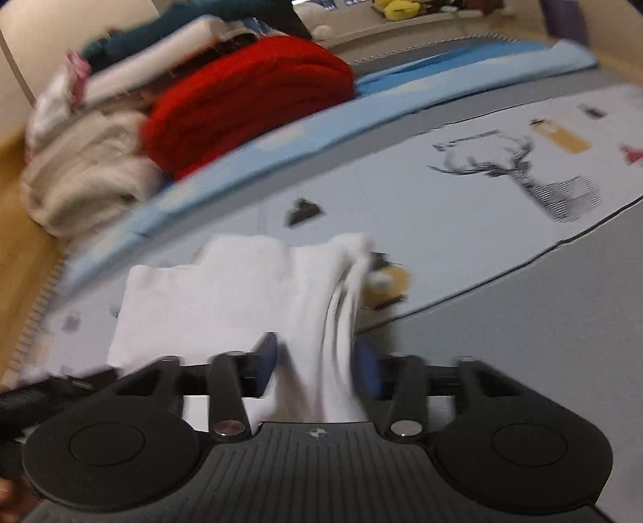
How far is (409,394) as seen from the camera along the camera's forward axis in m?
0.07

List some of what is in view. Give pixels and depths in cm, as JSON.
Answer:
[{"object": "red blanket", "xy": [245, 101], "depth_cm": 64.2}]

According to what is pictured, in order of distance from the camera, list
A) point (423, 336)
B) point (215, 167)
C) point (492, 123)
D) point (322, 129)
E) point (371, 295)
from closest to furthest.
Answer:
point (423, 336) < point (371, 295) < point (492, 123) < point (322, 129) < point (215, 167)

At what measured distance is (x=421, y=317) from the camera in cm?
25.9

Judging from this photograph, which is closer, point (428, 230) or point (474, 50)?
point (428, 230)

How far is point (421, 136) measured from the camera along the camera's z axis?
470 mm

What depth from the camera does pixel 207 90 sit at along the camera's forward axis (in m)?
0.59

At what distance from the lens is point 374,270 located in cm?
31.8

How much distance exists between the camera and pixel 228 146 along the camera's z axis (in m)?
0.73

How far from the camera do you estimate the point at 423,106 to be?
0.54 m

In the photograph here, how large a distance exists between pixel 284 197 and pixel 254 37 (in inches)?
21.43

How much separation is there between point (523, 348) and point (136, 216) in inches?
34.64

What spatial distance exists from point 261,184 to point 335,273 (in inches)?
17.50

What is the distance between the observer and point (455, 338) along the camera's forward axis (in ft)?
0.76

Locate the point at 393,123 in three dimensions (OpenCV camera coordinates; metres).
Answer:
(0.151, -0.293, 0.540)

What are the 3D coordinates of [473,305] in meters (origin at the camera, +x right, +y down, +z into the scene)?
(0.139, 0.032, 0.243)

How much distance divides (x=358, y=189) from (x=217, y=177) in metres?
0.38

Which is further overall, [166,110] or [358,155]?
[166,110]
